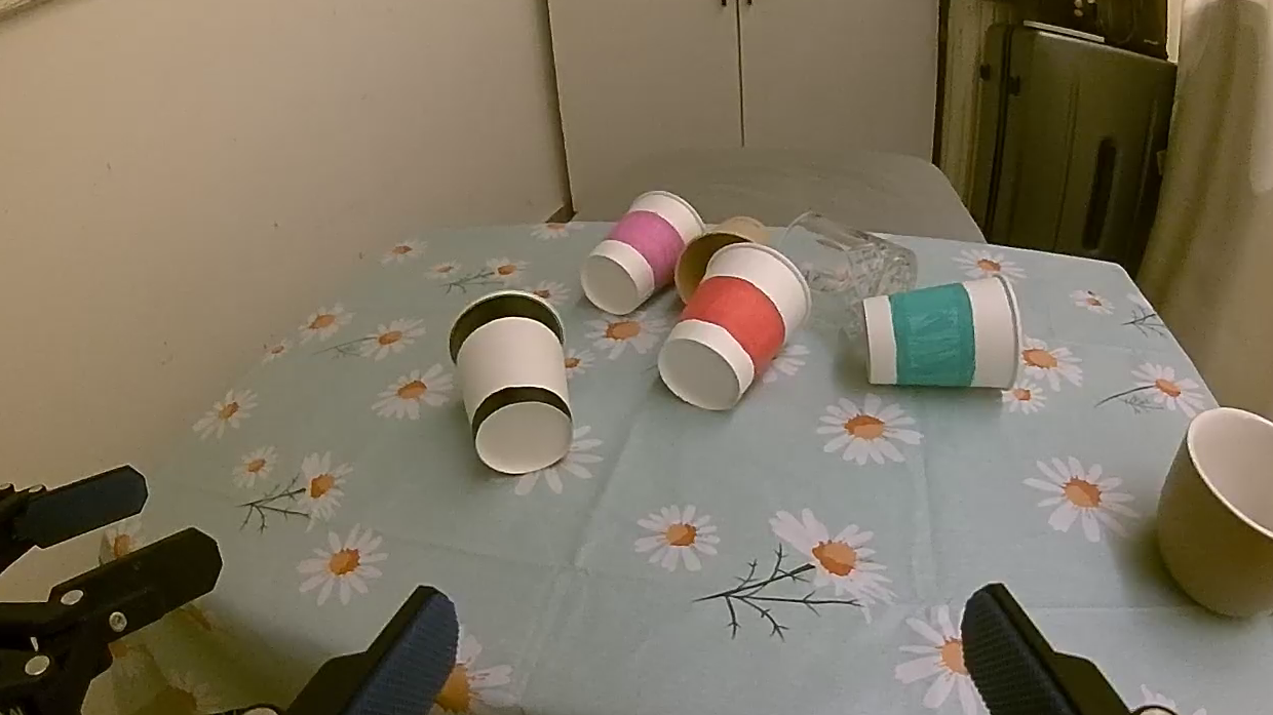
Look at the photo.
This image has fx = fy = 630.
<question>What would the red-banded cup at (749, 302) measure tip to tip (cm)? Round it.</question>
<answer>11</answer>
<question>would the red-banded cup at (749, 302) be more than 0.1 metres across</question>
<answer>No</answer>
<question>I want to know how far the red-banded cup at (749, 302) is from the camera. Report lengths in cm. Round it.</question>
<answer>36</answer>
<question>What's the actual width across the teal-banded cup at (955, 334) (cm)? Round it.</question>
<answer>6</answer>
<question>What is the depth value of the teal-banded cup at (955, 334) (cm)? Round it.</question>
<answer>34</answer>
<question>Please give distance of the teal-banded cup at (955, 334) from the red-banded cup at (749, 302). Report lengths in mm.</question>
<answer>122</answer>
